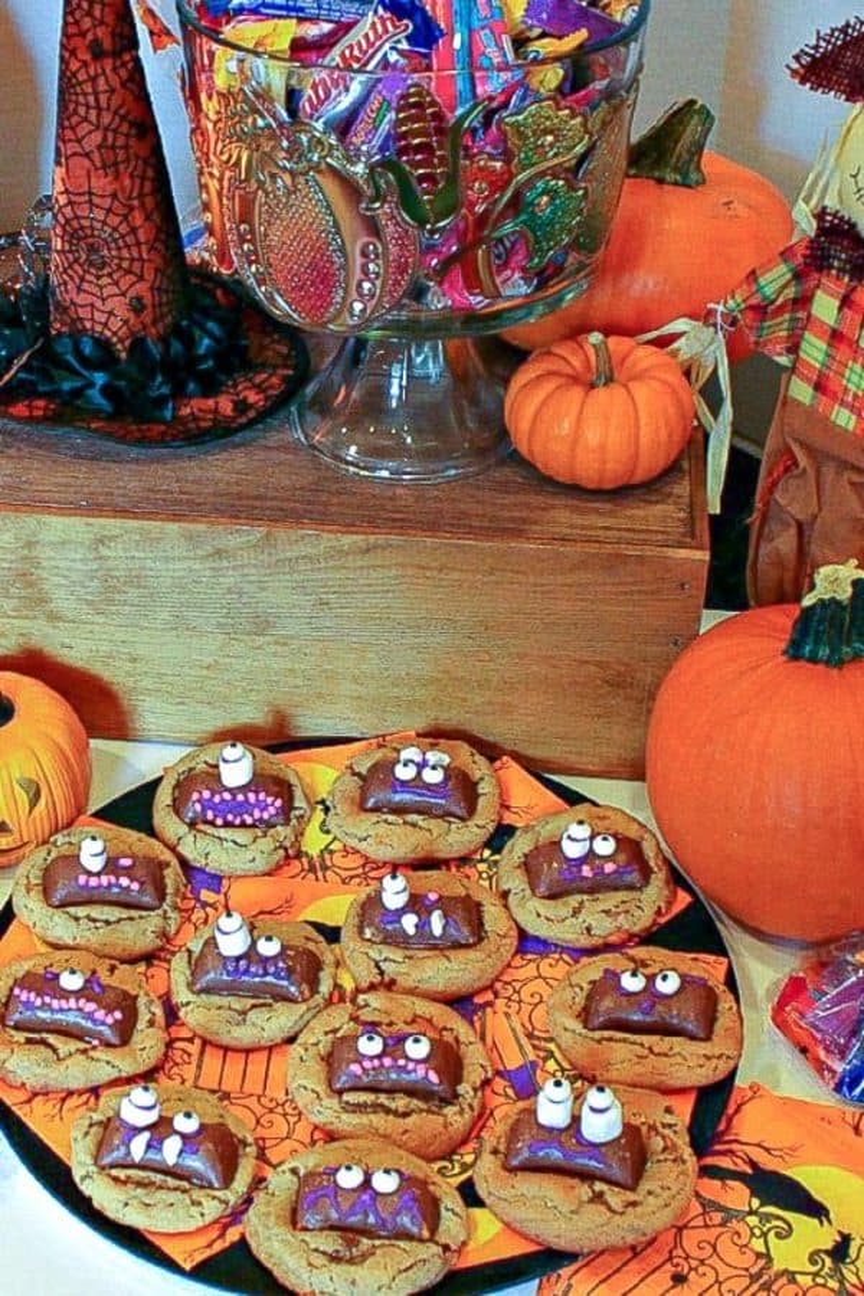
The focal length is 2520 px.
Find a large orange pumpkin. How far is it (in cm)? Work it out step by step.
Location: (674, 245)
Opposite edges: (524, 349), (755, 173)
Span in pixels = √((755 - 524)² + (349 - 173)²) = 290 px
Physical span ≈ 15.8 cm
Distance = focal length × physical span / span in pixels = 2520 × 15.8 / 290 = 137.3 cm
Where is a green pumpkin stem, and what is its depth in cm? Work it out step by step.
Location: (674, 146)
Opposite edges: (647, 179), (706, 104)
Span in pixels = √((706 - 647)² + (179 - 104)²) = 95 px
Physical span ≈ 5.3 cm
Distance = focal length × physical span / span in pixels = 2520 × 5.3 / 95 = 140.6 cm
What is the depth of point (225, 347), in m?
1.353
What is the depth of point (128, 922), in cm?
120.9
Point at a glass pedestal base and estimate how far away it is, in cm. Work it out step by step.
Location: (408, 406)
Opposite edges: (293, 415), (503, 398)
Span in pixels = √((503 - 293)² + (415 - 398)²) = 211 px
Physical span ≈ 11.1 cm
Distance = focal length × physical span / span in pixels = 2520 × 11.1 / 211 = 132.6 cm
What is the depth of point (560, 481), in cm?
129.6
